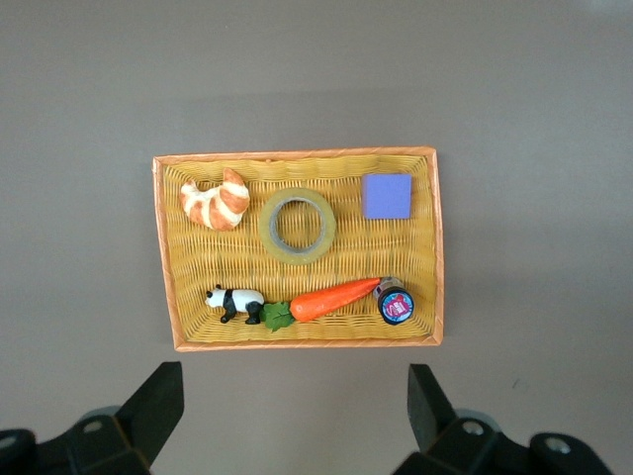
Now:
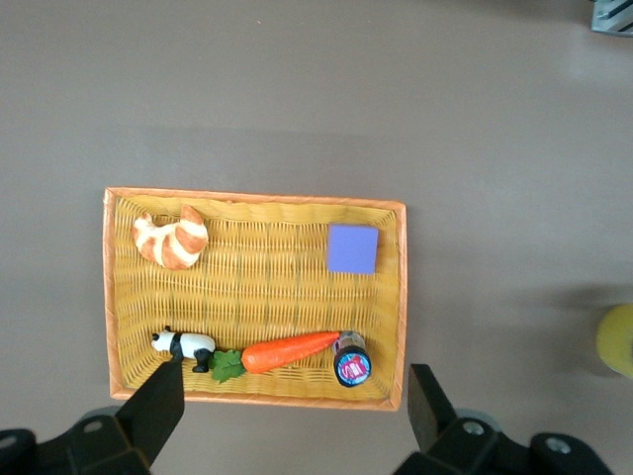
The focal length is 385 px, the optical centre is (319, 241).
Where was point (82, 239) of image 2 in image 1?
[133, 211]
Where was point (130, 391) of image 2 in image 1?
[191, 345]
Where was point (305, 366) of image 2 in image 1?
[348, 313]
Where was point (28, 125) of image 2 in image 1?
[74, 108]
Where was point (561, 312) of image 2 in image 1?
[594, 244]
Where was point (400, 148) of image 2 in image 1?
[425, 97]
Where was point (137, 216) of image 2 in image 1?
[183, 183]
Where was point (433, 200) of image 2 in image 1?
[461, 145]
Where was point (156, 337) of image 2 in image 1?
[210, 295]
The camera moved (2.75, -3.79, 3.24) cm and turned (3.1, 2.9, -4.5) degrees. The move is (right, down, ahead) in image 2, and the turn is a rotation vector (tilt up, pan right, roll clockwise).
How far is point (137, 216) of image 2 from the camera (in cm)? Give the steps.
Same point in image 1: (183, 183)
Lens distortion: small
Without the rotation = (183, 183) rotated by (-3.1, -2.9, 4.5) degrees = (166, 192)
Parallax in x = 166 − 137 = 29 px
Pixels from centre = 166 − 319 = -153 px
Depth = (focal length × move right − pixels from centre × move ahead) ÷ parallax = (385 × 2.75 − (-153) × 3.24) ÷ 29 = (1058.75 − (-495.72)) ÷ 29 = 1554.47 ÷ 29 = 53.6 cm
